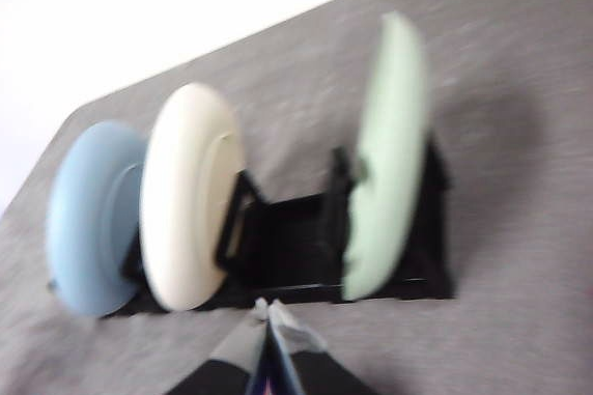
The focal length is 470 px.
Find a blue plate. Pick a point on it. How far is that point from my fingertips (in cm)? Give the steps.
Where the fingertips would meet: pixel (269, 315), depth: about 13.4 cm
Blue plate: pixel (93, 203), depth: about 41.1 cm
Forward = object depth - fingertip depth = 41.1 - 13.4 = 27.7 cm
Right of the fingertips: about -15.4 cm
Down from the fingertips: about -4.5 cm
Distance = sqrt(forward^2 + right^2 + down^2) = sqrt(27.7^2 + (-15.4)^2 + (-4.5)^2) = 32.0 cm
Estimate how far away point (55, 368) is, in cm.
54.0
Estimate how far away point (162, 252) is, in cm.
32.7
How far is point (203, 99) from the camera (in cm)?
36.5
